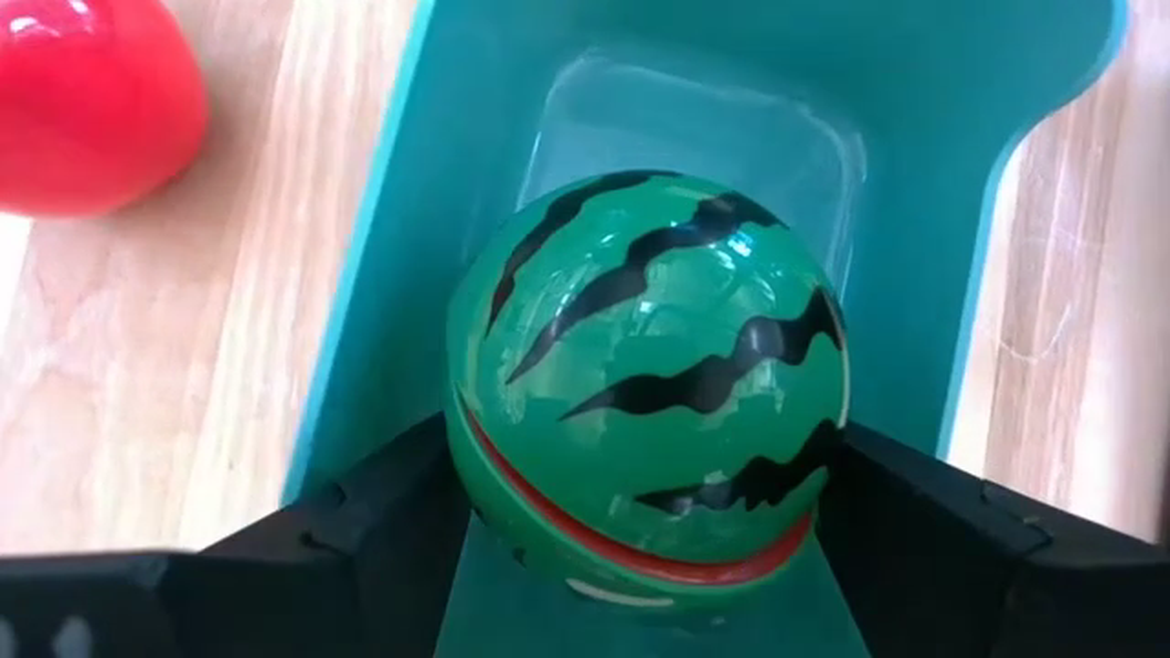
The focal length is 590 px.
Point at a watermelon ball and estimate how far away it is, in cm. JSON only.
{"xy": [648, 403], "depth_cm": 6.6}
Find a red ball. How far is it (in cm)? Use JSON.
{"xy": [103, 97], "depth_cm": 10.3}
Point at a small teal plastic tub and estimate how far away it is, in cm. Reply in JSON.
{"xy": [850, 106], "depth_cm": 13.8}
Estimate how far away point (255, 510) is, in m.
0.132
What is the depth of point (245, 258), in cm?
13.6
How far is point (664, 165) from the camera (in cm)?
13.9
